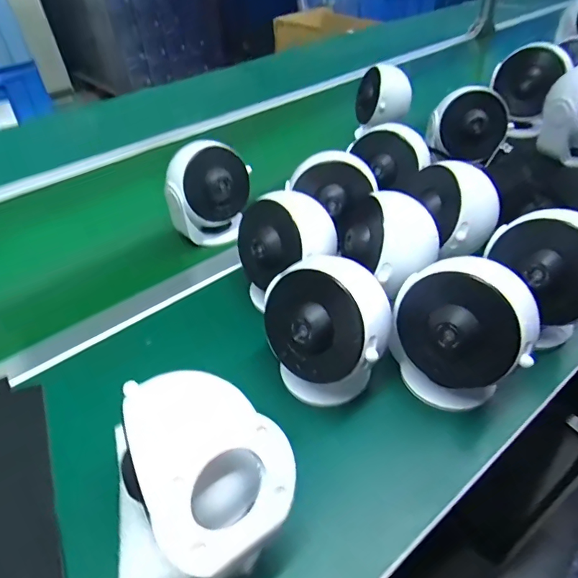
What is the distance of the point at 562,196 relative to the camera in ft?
2.167

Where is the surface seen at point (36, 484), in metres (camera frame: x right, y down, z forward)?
(-0.213, 0.165, 0.368)

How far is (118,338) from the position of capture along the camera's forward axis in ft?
1.569

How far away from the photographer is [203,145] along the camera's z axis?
0.550 meters

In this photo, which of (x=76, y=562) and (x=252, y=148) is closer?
(x=76, y=562)

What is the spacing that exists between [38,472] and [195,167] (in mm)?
365

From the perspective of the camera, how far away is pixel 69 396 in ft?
1.399

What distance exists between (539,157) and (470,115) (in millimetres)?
122

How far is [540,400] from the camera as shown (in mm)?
470

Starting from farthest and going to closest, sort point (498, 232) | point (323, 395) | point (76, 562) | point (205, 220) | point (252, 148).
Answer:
point (252, 148) → point (205, 220) → point (498, 232) → point (323, 395) → point (76, 562)

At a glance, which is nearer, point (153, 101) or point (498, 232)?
point (498, 232)

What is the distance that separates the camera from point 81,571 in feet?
1.023

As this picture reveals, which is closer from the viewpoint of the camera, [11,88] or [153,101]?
[153,101]

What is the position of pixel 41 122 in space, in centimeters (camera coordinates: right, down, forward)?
(-57.3, -38.5, 101.0)

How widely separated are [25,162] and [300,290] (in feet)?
3.177

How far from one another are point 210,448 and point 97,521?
0.156 metres

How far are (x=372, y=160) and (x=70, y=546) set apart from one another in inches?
19.94

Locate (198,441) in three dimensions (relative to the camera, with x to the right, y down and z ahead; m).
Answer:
(-0.055, 0.092, 0.262)

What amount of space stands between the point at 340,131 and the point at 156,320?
55.1 centimetres

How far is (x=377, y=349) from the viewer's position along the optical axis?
342 mm

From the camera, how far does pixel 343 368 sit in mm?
351

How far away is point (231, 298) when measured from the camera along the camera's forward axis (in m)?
0.496

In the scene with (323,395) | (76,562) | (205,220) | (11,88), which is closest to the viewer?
(76,562)
